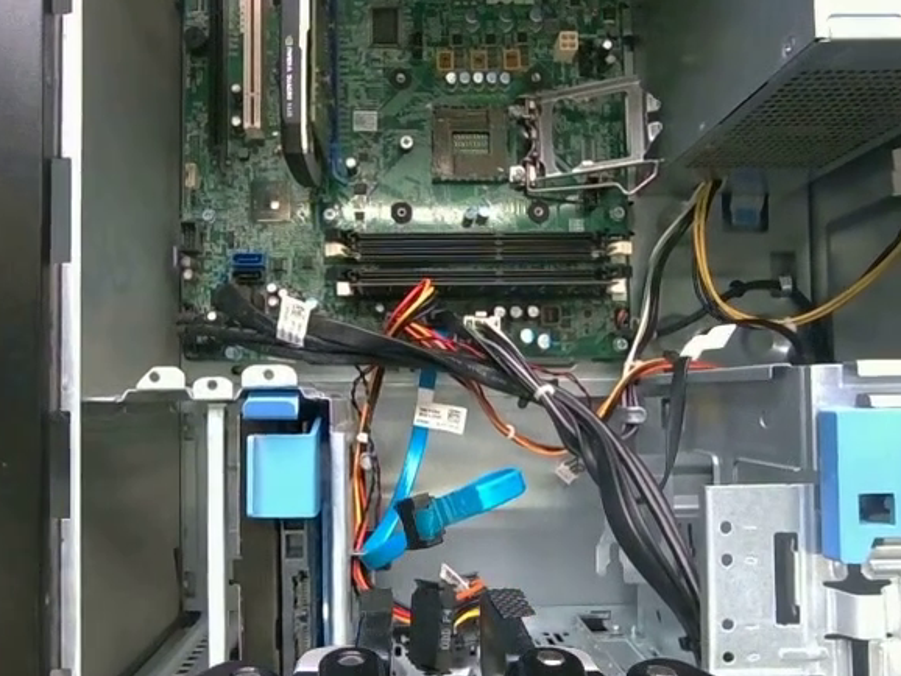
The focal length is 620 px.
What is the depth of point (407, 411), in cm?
34.8
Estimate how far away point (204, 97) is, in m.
0.338
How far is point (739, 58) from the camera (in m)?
0.242
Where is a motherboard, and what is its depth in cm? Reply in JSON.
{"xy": [381, 147], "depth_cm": 33.9}
